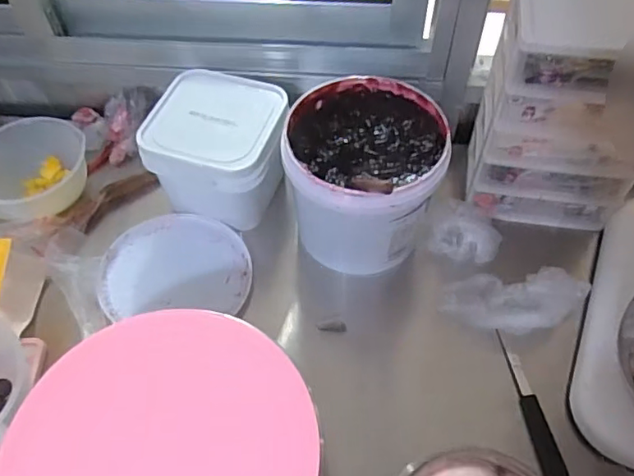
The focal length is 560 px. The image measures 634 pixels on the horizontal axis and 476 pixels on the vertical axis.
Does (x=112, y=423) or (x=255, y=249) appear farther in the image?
(x=255, y=249)

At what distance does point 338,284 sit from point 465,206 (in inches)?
8.57

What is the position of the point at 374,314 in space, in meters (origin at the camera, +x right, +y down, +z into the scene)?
(0.090, 0.119, 0.870)

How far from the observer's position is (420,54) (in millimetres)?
812

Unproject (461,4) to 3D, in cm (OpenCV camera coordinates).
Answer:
(18.5, -30.0, 72.0)

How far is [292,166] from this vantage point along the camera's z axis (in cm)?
64.7

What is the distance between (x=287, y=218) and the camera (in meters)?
0.829

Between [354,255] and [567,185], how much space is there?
29.4cm

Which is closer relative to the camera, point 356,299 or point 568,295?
point 568,295

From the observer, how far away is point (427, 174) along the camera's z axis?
25.05 inches

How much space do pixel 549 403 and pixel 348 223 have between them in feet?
1.149

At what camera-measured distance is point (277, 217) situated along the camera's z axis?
32.37 inches

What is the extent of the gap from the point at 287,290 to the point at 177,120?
0.938 feet

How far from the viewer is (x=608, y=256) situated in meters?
0.738

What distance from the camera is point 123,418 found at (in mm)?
559

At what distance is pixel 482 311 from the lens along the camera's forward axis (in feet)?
2.315

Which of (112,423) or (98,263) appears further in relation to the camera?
(98,263)

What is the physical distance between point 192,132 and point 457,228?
0.374 meters

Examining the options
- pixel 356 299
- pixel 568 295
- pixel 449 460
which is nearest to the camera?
pixel 449 460

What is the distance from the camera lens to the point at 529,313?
0.688 meters

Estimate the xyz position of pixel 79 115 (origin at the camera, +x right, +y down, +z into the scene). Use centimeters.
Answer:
(-39.2, -20.2, 92.4)

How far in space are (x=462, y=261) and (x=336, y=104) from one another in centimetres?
27.2

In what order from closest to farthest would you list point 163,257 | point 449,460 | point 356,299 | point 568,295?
point 449,460 < point 568,295 < point 163,257 < point 356,299
